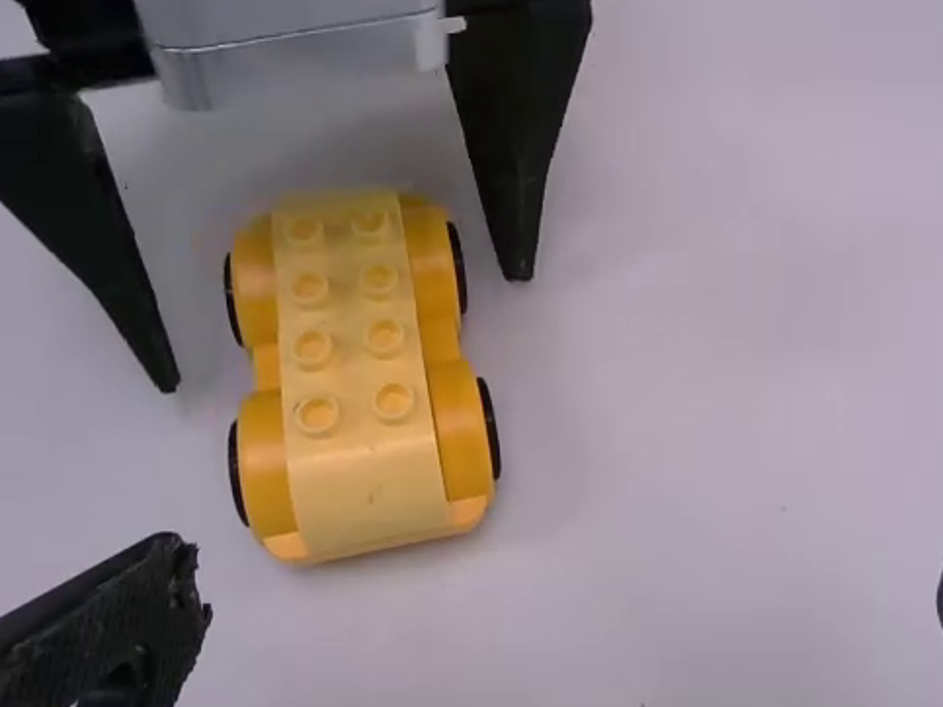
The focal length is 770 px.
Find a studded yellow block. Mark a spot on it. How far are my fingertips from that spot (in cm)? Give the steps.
Where the fingertips would meet: at (570, 573), depth ≈ 9.5 cm
Studded yellow block: at (364, 434), depth ≈ 16.4 cm
Ahead = object depth - fingertip depth = 16.4 - 9.5 = 6.9 cm
Right of the fingertips ≈ -4.4 cm
Down from the fingertips ≈ -0.4 cm
Straight-line distance = sqrt(ahead^2 + right^2 + down^2) = sqrt(6.9^2 + (-4.4)^2 + (-0.4)^2) = 8.2 cm
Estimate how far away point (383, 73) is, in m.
0.112
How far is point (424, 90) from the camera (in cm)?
26.6
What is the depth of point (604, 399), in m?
0.217
